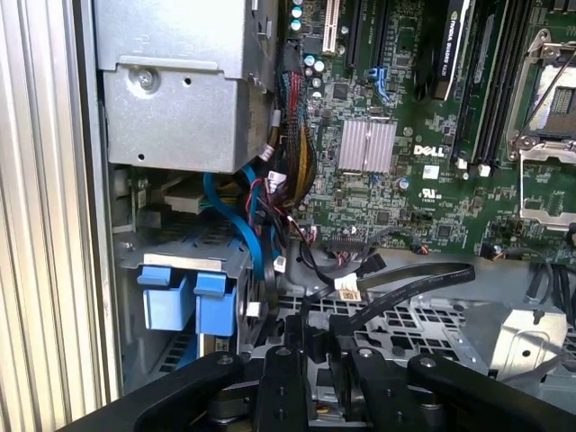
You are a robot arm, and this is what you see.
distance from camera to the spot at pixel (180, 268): 205 mm
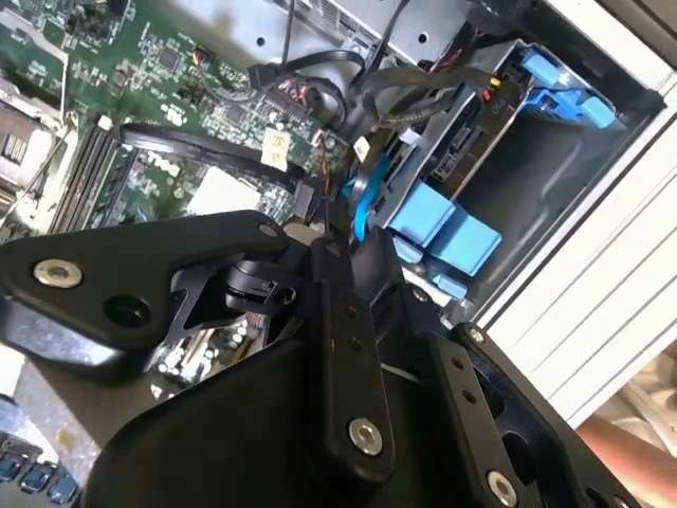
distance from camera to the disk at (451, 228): 214 mm
